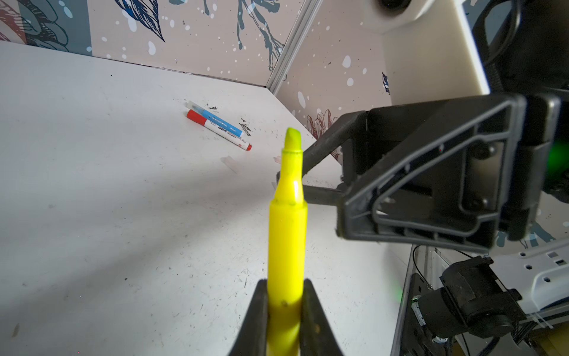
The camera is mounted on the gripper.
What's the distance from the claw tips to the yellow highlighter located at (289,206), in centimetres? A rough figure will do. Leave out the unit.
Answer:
5
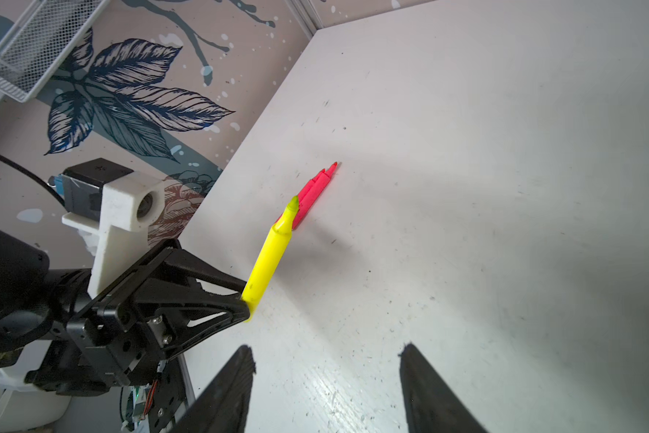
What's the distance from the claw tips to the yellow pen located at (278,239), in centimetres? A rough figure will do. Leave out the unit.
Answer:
9
